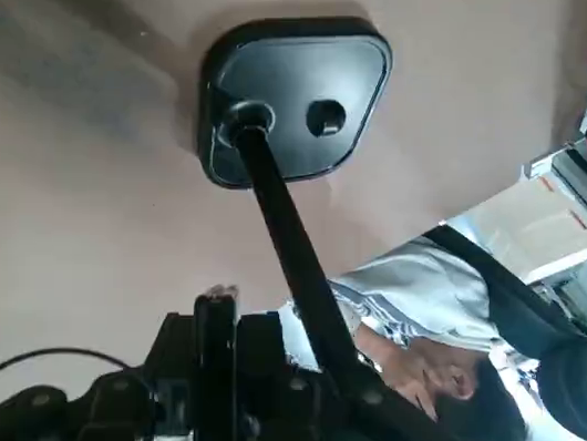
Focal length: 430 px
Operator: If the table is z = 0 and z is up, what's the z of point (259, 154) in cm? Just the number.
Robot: 4.6
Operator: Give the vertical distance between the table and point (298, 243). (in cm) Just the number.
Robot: 11.0
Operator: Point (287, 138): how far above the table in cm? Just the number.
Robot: 1.7
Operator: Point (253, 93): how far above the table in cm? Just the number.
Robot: 1.6
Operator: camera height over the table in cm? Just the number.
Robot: 19.8
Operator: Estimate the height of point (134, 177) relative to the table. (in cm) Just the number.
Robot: 0.0
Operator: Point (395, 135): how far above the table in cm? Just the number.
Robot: 0.0
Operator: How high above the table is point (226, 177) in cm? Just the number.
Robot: 1.8
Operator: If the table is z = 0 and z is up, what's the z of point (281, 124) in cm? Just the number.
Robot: 1.7
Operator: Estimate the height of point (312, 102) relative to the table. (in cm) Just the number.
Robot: 1.7
